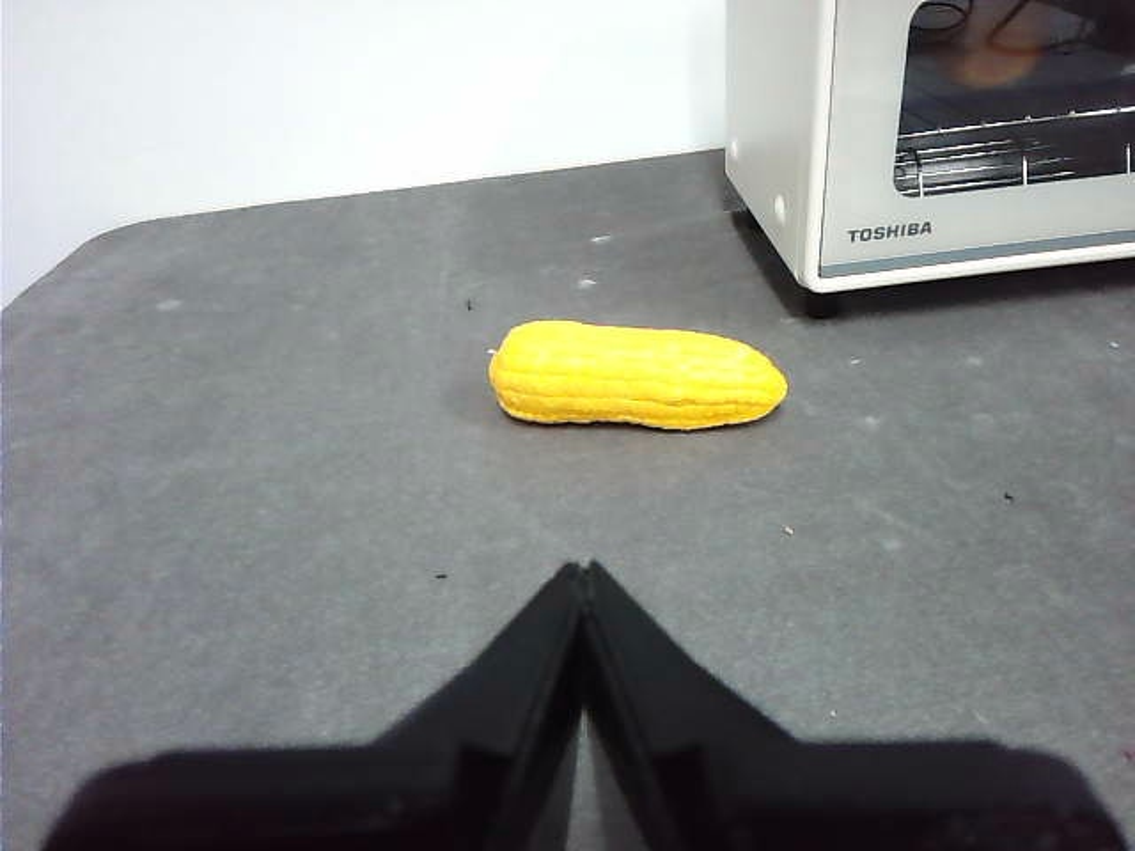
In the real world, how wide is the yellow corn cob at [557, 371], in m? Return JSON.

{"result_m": 0.043}

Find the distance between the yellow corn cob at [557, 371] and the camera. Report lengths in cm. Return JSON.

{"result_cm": 36.2}

